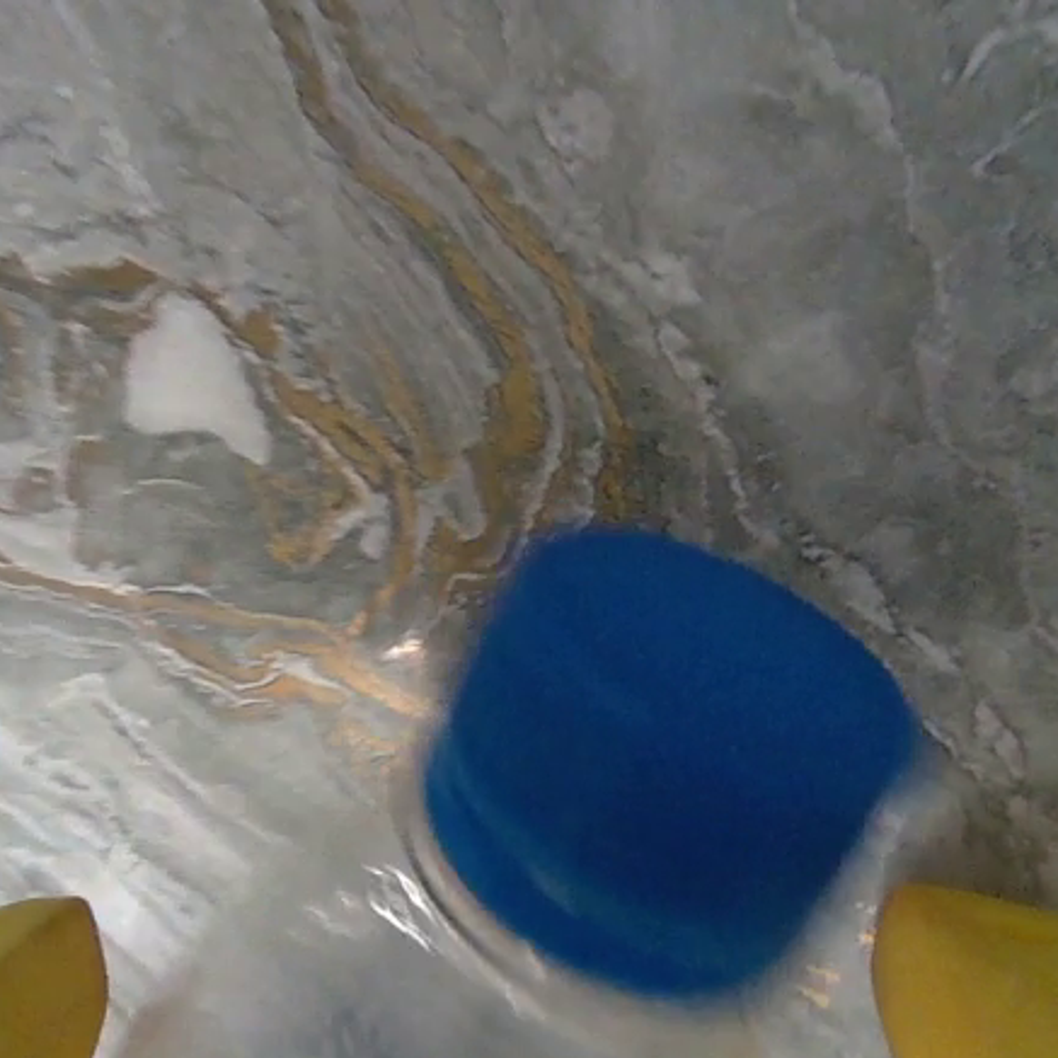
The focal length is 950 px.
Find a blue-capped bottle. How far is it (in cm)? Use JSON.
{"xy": [507, 974], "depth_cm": 11.4}
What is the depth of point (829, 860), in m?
0.091
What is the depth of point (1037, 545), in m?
0.079
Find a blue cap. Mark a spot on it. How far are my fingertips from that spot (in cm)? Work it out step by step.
Where the fingertips would meet: at (490, 940), depth ≈ 9.3 cm
Blue cap: at (667, 751), depth ≈ 8.7 cm
Forward = object depth − fingertip depth = 8.7 − 9.3 = -0.6 cm
Right of the fingertips ≈ 1.6 cm
Down from the fingertips ≈ -2.0 cm
Total distance = √(forward² + right² + down²) = √((-0.6)² + 1.6² + (-2.0)²) = 2.6 cm
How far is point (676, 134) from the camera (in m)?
0.080
